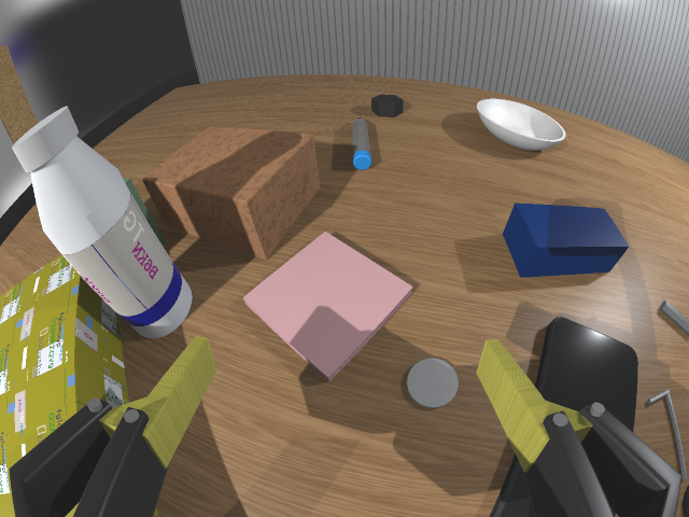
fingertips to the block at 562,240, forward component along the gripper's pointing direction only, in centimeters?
6.4 cm.

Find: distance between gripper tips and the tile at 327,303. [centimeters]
6.0 cm, roughly.

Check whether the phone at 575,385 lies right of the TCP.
yes

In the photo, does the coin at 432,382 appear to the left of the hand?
no

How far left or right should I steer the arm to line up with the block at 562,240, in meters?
From here, 0.130 m right.

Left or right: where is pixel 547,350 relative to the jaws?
The answer is right.

